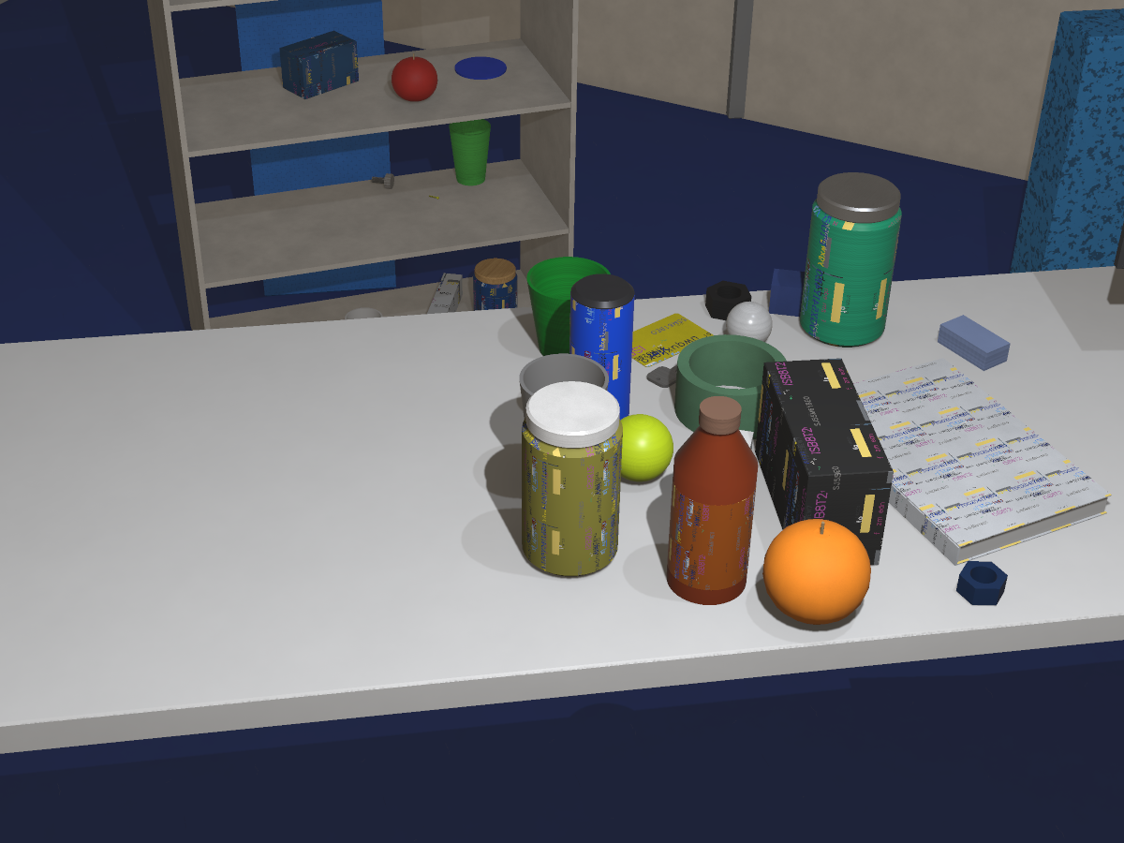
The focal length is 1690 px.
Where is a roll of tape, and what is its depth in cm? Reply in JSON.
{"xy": [722, 370], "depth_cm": 151.1}
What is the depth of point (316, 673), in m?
1.211
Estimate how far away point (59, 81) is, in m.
4.209
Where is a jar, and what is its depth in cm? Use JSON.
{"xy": [570, 478], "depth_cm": 124.0}
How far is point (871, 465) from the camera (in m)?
1.270
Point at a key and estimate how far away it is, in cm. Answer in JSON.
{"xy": [663, 377], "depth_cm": 152.5}
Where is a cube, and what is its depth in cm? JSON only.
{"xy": [787, 292], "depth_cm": 160.6}
